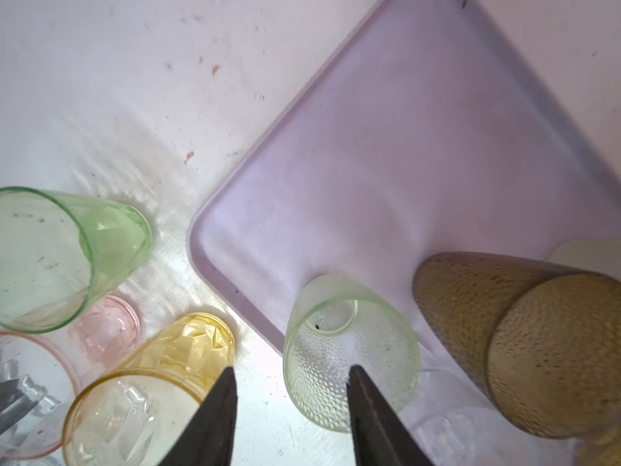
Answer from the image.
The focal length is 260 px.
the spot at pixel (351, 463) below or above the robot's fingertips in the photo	Below.
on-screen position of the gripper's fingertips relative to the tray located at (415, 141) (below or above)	Below.
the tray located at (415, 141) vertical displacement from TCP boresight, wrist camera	Up by 58 millimeters.
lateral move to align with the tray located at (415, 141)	Right by 93 millimeters.
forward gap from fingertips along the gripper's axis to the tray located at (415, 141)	145 millimeters.
